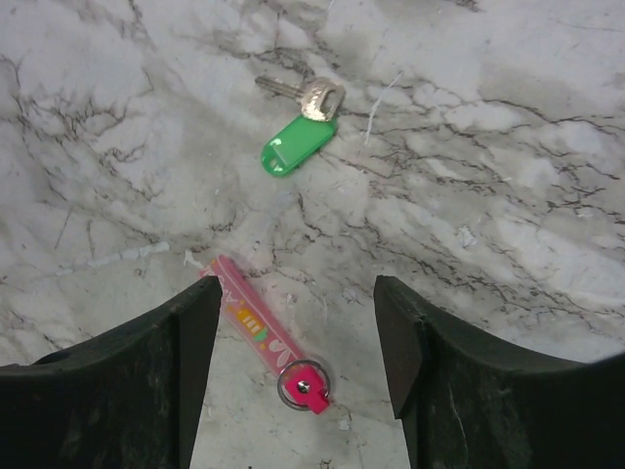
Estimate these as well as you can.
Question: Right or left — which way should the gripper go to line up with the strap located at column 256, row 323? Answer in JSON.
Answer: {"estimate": "left"}

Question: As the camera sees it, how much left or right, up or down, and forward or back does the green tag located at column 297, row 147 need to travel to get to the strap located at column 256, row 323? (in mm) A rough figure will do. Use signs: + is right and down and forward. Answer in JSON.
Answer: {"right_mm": -23, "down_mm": 98, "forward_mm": 0}

